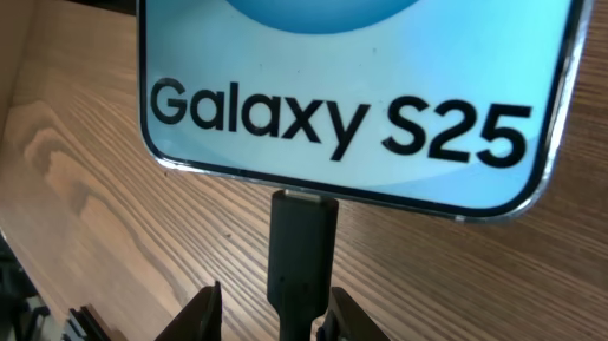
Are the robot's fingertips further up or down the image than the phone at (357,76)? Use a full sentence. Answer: The robot's fingertips are further down in the image.
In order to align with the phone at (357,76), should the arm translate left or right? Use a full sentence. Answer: The phone at (357,76) lies to the gripper's right.
